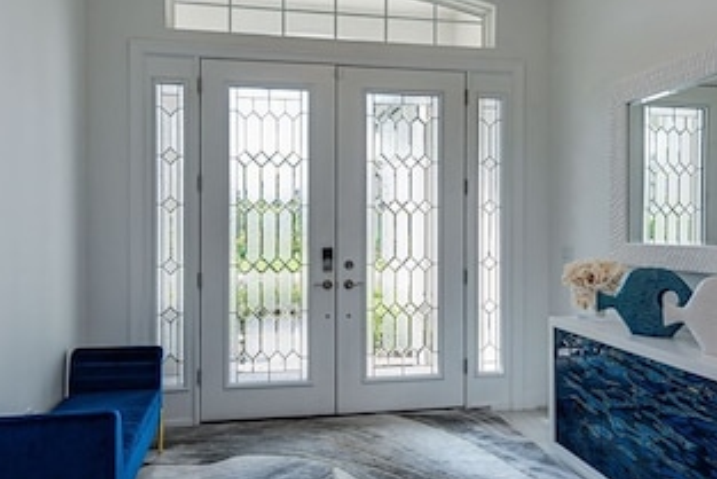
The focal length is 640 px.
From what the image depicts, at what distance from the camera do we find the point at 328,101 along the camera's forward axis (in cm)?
409

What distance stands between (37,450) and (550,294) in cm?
322

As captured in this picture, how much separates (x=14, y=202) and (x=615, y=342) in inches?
105

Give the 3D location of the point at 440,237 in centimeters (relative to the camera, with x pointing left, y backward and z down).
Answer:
(-56, -426, -2)

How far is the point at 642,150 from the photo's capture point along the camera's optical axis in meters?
3.31

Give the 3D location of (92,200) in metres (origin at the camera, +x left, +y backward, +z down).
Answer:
(1.59, -3.88, -0.24)

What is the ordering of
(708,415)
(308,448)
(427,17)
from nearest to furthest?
(708,415) → (308,448) → (427,17)

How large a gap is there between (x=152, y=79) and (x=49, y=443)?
238 cm

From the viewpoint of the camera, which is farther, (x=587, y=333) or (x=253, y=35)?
(x=253, y=35)

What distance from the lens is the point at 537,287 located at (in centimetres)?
434

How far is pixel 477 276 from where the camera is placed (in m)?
4.31

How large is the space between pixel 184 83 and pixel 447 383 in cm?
260

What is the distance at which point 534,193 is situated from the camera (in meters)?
4.32

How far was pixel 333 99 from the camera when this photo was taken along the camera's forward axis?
410 cm

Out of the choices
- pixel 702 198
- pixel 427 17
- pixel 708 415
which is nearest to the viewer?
pixel 708 415

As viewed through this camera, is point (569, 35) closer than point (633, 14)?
No

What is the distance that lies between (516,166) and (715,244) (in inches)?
65.5

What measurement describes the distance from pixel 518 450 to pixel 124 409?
209cm

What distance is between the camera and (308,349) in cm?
415

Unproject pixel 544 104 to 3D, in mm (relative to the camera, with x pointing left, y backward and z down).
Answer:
(-1285, -4330, -932)

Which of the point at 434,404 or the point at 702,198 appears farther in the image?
the point at 434,404

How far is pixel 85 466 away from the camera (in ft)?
7.59

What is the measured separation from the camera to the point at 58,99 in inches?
132
